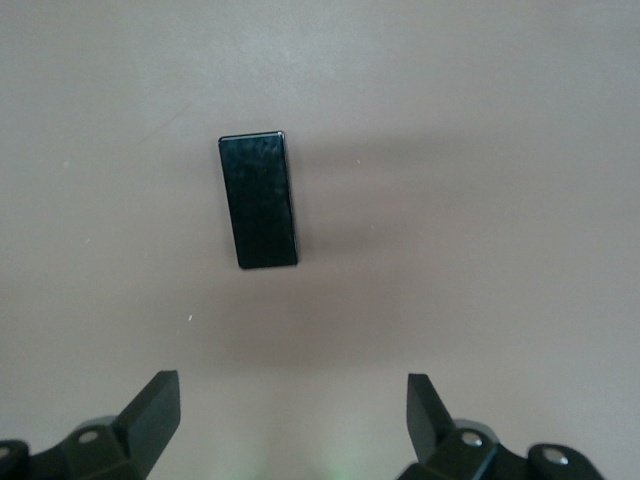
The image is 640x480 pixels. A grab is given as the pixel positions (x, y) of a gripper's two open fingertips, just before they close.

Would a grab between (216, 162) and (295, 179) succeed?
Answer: Yes

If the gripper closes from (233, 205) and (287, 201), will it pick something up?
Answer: No

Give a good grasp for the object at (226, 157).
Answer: [[222, 206], [299, 200]]

